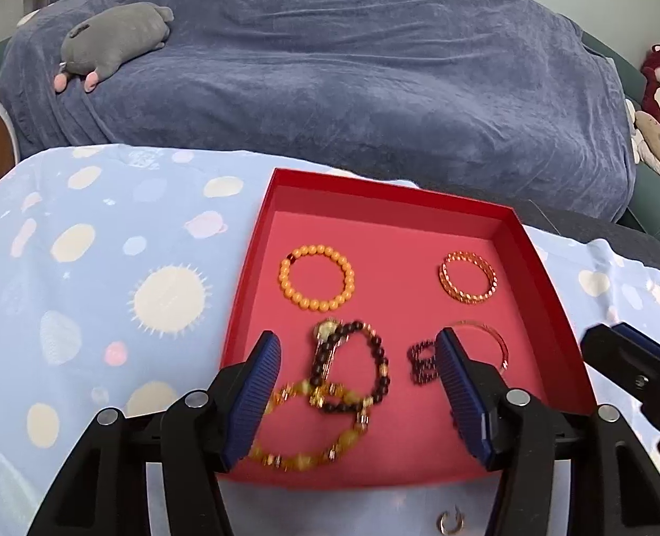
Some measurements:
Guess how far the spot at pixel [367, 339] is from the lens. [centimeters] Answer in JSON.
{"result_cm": 23}
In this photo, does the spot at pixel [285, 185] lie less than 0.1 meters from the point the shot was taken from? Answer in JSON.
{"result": false}
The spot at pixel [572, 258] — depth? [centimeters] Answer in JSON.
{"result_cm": 34}
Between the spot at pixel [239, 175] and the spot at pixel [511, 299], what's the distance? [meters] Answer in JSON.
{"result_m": 0.31}
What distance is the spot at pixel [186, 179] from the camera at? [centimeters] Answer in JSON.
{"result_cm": 33}
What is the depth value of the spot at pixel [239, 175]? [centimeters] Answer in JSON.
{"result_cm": 35}
